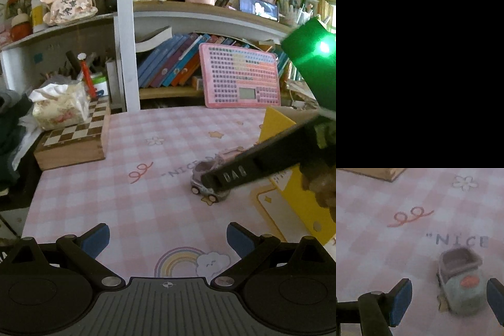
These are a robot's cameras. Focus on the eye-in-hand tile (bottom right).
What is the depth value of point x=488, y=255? Looks like 0.250m.
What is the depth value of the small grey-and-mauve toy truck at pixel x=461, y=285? Looks like 0.190m.
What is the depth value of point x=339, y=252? Looks like 0.273m.
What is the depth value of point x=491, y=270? Looks like 0.239m.
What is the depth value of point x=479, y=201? Looks like 0.302m.
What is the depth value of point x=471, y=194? Looks like 0.311m.
